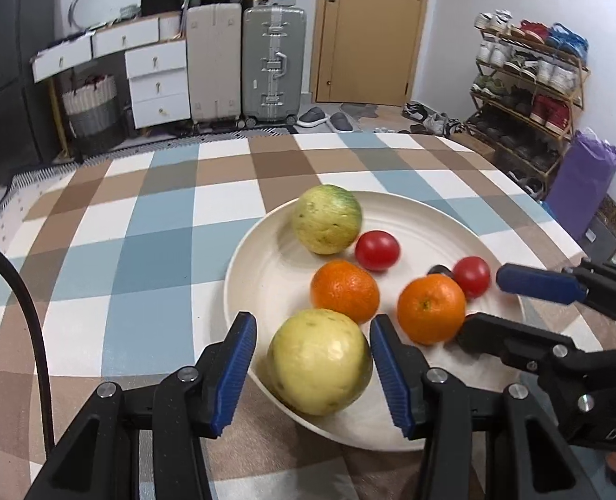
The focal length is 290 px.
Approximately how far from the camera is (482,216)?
276 millimetres

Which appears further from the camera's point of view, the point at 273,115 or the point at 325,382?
the point at 273,115

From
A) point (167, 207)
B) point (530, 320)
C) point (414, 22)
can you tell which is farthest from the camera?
point (414, 22)

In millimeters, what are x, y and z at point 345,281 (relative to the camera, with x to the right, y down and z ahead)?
(19, 16, 147)

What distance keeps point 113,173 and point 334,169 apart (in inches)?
10.99

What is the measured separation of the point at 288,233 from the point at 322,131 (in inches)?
59.57

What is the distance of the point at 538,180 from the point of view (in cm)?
110.6

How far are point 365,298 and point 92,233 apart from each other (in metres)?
0.245

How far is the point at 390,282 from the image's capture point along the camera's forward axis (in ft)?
0.640

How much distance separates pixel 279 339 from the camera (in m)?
0.113

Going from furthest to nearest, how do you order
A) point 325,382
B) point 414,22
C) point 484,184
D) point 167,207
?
point 414,22 > point 484,184 > point 167,207 > point 325,382

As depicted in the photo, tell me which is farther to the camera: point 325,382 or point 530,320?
point 530,320

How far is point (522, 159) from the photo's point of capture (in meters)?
1.119

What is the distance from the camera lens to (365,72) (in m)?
1.928

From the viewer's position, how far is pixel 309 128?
5.120 ft

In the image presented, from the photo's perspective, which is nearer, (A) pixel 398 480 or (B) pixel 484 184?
(A) pixel 398 480

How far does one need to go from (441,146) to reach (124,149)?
1.637 m

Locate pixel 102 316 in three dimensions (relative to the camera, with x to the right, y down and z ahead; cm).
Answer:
(-14.3, 4.7, 15.7)

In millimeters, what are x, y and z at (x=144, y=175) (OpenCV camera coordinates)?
(-192, -87, 288)

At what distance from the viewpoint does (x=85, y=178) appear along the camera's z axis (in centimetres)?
28.4

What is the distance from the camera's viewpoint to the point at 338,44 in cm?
171.2

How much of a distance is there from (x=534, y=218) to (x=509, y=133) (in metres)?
1.370

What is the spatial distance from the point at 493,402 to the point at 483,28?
184.7 centimetres
